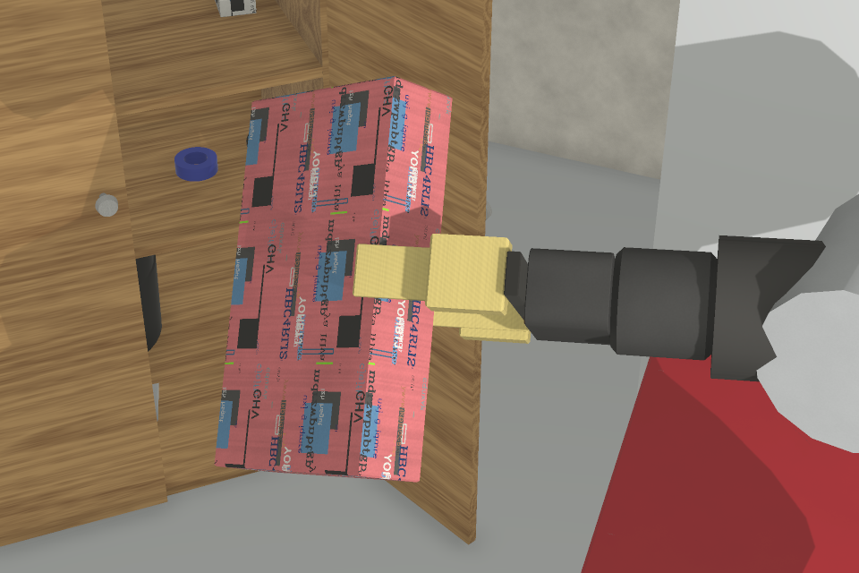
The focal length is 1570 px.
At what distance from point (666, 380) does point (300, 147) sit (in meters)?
0.377

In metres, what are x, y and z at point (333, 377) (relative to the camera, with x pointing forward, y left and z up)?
(0.679, 0.042, -0.039)

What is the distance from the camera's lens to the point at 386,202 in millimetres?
677

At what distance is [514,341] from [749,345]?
0.131 meters

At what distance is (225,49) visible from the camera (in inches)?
78.13

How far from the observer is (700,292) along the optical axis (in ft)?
2.185

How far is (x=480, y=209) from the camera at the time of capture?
6.061 feet

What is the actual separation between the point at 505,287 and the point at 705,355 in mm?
100

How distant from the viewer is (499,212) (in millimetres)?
2842

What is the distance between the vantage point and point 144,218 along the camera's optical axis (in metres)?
2.052

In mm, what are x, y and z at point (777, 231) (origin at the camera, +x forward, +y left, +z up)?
(985, -218, 35)

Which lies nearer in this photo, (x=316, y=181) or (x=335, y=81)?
(x=316, y=181)

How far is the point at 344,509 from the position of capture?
2236mm

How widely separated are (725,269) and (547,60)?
7.423ft

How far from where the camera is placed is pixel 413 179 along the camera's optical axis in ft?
2.263

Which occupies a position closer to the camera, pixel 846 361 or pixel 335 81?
pixel 846 361

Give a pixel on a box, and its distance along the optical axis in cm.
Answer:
(296,277), 70.6 cm
